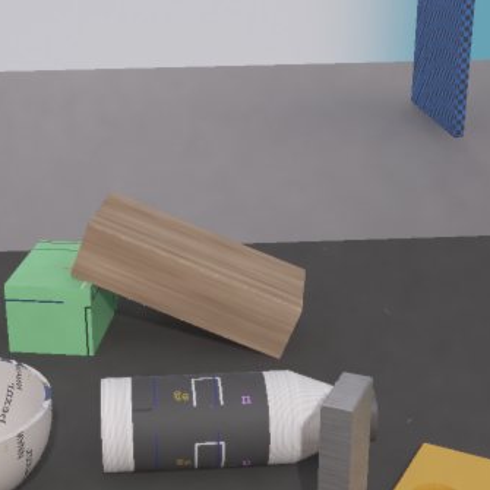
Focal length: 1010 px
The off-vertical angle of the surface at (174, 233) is 68 degrees.
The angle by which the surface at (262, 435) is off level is 80 degrees.
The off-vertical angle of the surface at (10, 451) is 3 degrees.
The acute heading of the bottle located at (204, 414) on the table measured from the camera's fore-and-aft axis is 83 degrees.
